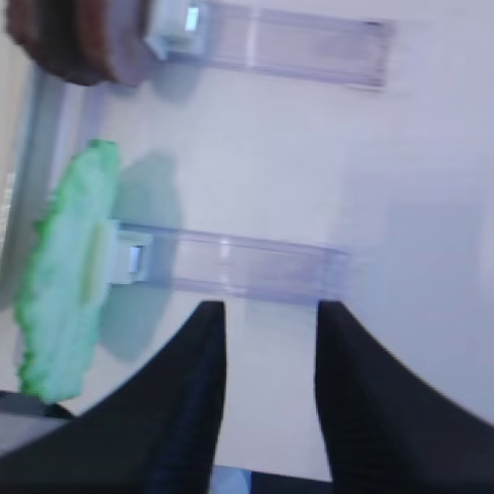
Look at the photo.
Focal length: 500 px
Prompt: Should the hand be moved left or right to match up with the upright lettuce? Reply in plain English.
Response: Left!

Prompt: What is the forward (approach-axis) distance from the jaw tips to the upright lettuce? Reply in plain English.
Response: 9.2 cm ahead.

